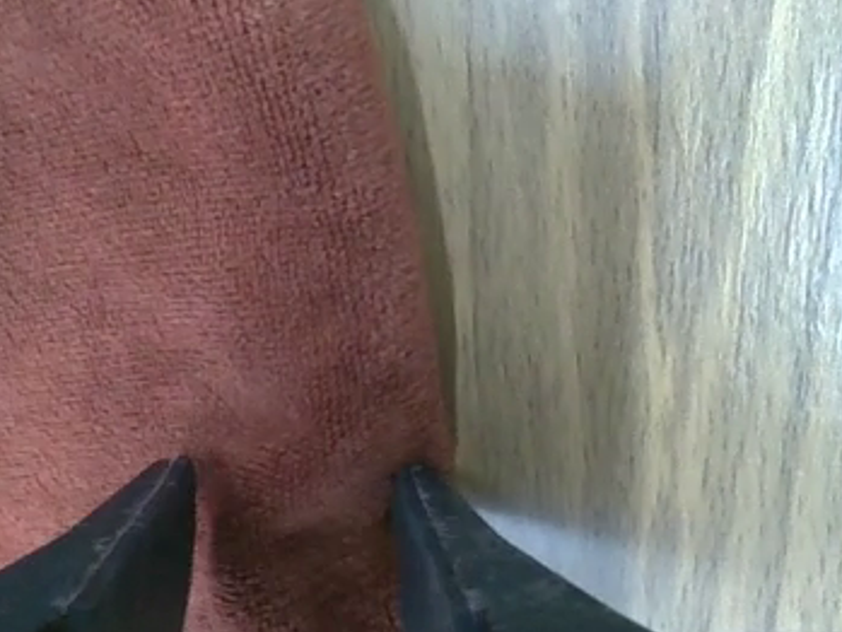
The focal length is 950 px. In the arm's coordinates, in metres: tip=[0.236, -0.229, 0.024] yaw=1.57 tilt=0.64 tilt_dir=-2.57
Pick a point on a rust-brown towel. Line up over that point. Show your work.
Rust-brown towel: at (34, 145)
Spot straight below the gripper: (293, 478)
Error right in the picture: about -0.040 m
Error up in the picture: about 0.050 m
Picture right, in the arm's axes = (cos(yaw), sin(yaw)) = (cos(1.57), sin(1.57)) = (0.001, 1.000)
Picture up, in the arm's axes = (-sin(yaw), cos(yaw)) = (-1.000, 0.001)
Move = error right * picture right + error up * picture up = -0.040 * (0.001, 1.000) + 0.050 * (-1.000, 0.001) = (-0.050, -0.040) m
Target = tip + move = (0.236, -0.229) + (-0.050, -0.040) = (0.186, -0.269) m
Distance to move = sqrt((-0.050)^2 + (-0.040)^2) = 0.064 m
Lined up to begin with (within 0.02 m)? 0.064 >= 0.02, so no
